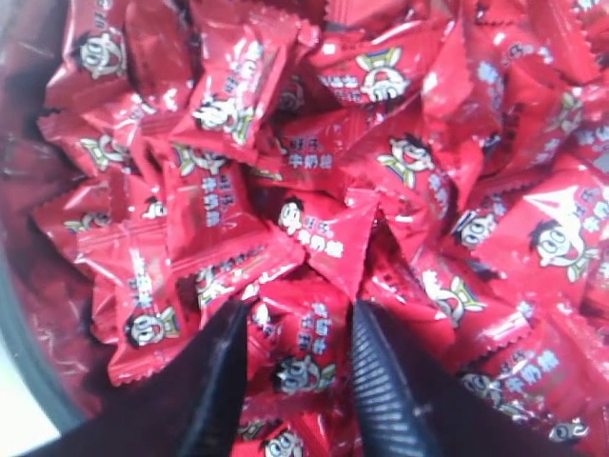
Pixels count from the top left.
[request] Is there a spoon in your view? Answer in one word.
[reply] No
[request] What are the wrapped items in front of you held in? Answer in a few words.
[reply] A dark, round-edged container
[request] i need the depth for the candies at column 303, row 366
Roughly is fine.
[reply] 12 centimetres
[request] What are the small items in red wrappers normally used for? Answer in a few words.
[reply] Eating as a sweet treat
